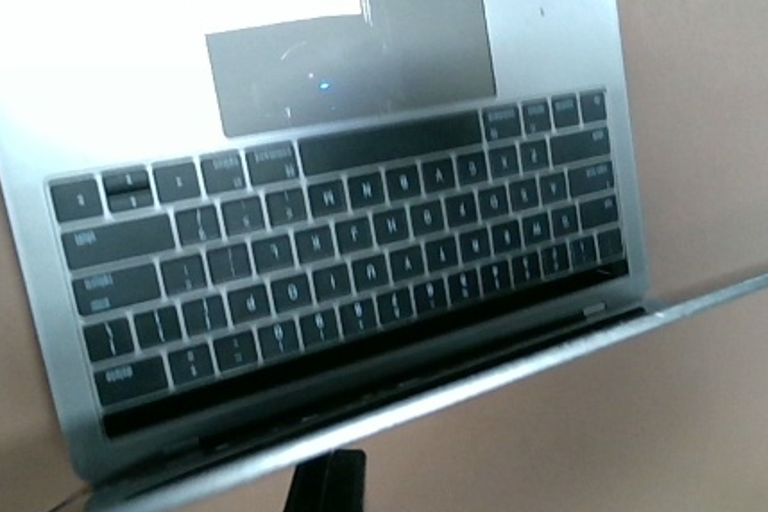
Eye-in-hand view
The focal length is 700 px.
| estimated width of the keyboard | 0.093 m |
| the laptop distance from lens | 0.303 m |
